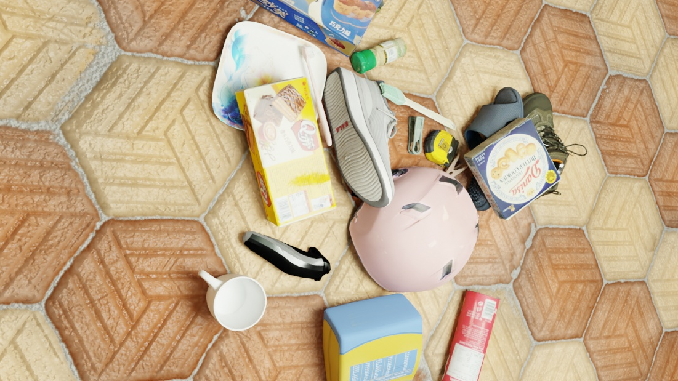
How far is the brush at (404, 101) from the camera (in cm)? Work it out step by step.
Edge pixels: (378, 84), (455, 129)
Real size across the view ≈ 17.1 cm
Size in pixels = √((455 − 378)² + (129 − 84)²) = 89 px
Focal length ≈ 570 px
Depth = focal length × real size ÷ size in pixels = 570 × 17.1 ÷ 89 = 109.5 cm
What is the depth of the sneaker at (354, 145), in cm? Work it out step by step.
Edge pixels: (349, 70), (379, 208)
Real size across the view ≈ 25.1 cm
Size in pixels = √((379 − 349)² + (208 − 70)²) = 141 px
Depth = focal length × real size ÷ size in pixels = 570 × 25.1 ÷ 141 = 101.5 cm
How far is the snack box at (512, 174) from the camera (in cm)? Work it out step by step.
Edge pixels: (480, 189), (545, 148)
Real size across the view ≈ 14.8 cm
Size in pixels = √((545 − 480)² + (189 − 148)²) = 77 px
Depth = focal length × real size ÷ size in pixels = 570 × 14.8 ÷ 77 = 109.6 cm
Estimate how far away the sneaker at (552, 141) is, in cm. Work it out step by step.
Edge pixels: (534, 92), (558, 195)
Real size across the view ≈ 22.0 cm
Size in pixels = √((558 − 534)² + (195 − 92)²) = 106 px
Depth = focal length × real size ÷ size in pixels = 570 × 22.0 ÷ 106 = 118.3 cm
